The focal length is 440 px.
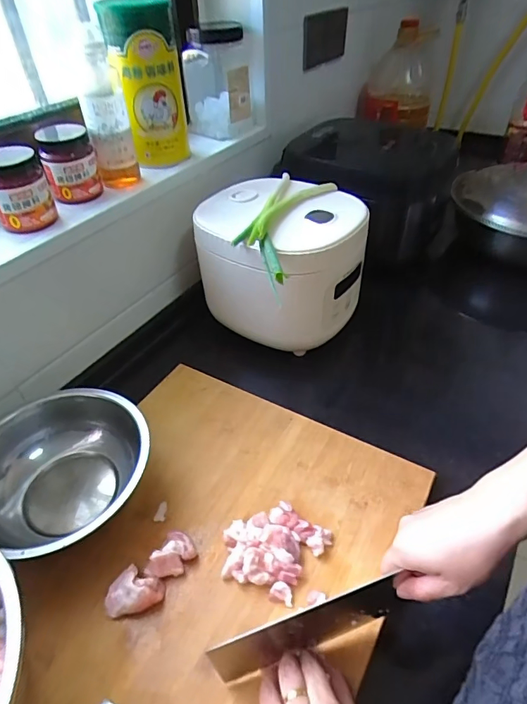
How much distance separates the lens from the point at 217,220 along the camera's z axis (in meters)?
0.611

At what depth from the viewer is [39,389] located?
1.997 ft

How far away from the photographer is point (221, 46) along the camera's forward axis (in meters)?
0.729

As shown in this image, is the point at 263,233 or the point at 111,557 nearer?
the point at 111,557

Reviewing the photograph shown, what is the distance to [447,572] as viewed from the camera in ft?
1.068

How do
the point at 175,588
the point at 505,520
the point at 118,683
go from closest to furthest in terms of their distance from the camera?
1. the point at 505,520
2. the point at 118,683
3. the point at 175,588

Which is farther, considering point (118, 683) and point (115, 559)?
point (115, 559)

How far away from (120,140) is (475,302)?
2.297ft

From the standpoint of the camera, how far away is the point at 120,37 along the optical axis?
23.71 inches

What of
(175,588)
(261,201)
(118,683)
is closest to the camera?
(118,683)

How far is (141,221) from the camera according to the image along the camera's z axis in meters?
0.660

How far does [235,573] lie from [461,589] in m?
0.209

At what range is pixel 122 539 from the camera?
1.546 ft

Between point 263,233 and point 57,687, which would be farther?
point 263,233

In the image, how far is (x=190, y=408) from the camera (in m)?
0.606

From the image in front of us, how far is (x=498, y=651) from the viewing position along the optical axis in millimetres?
257

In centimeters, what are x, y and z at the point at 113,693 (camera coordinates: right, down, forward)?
(-12.8, 28.9, 37.4)

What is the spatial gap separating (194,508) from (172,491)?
33 mm

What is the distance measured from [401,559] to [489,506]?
0.078 m

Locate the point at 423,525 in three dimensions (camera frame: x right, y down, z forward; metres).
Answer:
(0.128, 0.138, 0.351)

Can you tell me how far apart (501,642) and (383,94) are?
4.043 feet

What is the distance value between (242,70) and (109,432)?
625 mm

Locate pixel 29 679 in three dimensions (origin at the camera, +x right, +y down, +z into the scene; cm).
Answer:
(-20.4, 28.6, 38.4)
